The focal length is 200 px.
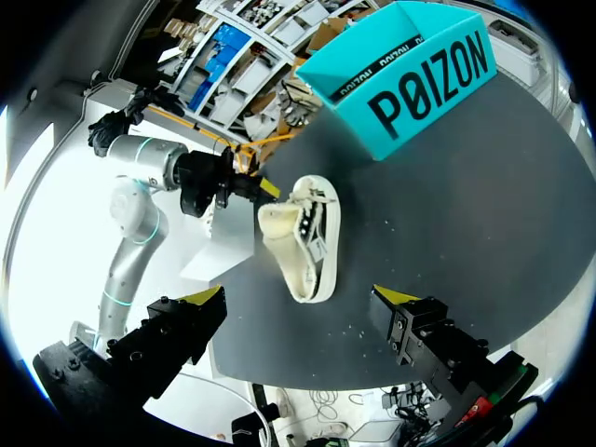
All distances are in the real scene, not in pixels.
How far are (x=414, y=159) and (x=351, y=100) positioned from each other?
15.6 centimetres

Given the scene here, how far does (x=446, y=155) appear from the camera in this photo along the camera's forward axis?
249 mm

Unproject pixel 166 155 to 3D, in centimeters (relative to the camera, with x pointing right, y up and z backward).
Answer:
(-22.7, 11.3, -26.5)

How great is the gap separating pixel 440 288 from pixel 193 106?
8.432 ft

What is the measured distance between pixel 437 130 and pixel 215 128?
245.6cm

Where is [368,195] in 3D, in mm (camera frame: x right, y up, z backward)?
(128, 49, -348)

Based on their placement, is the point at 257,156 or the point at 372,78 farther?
the point at 257,156

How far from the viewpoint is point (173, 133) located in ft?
5.648

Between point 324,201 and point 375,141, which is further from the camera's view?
point 324,201

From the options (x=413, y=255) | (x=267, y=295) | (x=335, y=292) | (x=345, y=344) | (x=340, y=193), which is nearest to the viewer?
(x=413, y=255)

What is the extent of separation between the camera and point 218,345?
0.583m

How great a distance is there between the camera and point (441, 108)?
24.6cm

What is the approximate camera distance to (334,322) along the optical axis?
317 mm

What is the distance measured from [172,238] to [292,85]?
69.31 inches

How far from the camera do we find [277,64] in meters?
1.608

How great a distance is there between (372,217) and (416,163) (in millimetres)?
128

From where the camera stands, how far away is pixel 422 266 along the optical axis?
0.799 feet

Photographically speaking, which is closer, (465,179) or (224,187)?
(465,179)

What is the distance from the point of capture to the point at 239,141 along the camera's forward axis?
239.6 cm

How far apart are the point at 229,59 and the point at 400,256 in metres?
2.243

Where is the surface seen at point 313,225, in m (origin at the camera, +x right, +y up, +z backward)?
(0.024, -0.007, -0.342)

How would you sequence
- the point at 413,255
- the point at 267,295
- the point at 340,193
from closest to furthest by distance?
the point at 413,255 < the point at 340,193 < the point at 267,295

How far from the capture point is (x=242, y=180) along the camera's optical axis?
1.048 feet
